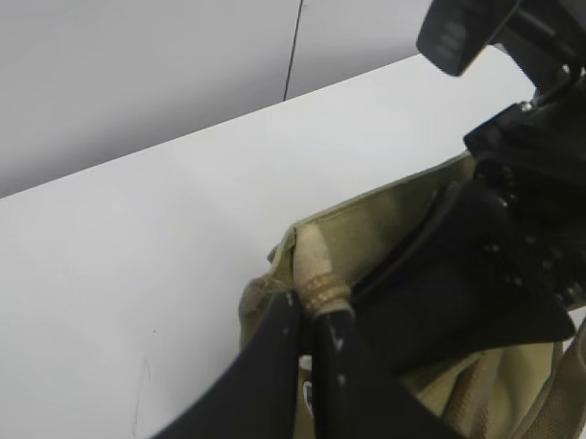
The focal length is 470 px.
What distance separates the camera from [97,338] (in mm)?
363

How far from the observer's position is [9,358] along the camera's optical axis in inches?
13.52

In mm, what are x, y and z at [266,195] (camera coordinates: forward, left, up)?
(494, 28, 26)

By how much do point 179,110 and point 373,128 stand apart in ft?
0.796

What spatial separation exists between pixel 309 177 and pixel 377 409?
457 mm

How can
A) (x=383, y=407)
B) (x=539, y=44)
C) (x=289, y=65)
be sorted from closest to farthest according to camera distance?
(x=383, y=407)
(x=539, y=44)
(x=289, y=65)

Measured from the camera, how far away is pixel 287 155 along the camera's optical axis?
54.1 centimetres

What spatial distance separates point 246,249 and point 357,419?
376 millimetres

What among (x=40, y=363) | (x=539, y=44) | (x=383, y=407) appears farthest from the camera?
(x=40, y=363)

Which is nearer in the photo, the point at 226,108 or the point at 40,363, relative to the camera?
the point at 40,363

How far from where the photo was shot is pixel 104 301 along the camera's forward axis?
0.384 metres

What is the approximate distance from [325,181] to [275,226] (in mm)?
91

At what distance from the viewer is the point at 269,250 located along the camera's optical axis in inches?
17.59

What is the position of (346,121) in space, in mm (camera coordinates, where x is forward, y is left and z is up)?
(605, -69, 127)

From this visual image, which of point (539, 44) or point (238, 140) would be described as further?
point (238, 140)

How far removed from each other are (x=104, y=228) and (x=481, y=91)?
573mm

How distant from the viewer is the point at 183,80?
525mm

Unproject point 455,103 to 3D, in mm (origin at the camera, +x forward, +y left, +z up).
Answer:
(675, -233, 166)

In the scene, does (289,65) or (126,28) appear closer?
(126,28)

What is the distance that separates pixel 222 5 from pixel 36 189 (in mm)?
261

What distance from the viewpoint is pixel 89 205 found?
0.448 m

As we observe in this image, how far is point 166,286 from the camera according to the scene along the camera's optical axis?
0.403m

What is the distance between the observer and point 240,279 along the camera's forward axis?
419 mm
